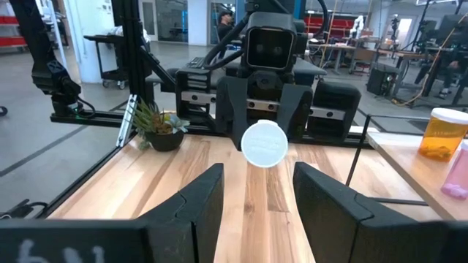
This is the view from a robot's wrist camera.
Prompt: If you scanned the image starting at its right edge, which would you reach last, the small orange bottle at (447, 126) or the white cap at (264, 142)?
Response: The white cap.

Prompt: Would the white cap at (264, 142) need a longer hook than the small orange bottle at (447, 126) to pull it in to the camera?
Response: No.

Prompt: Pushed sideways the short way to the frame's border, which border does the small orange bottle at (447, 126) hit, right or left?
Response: Right.

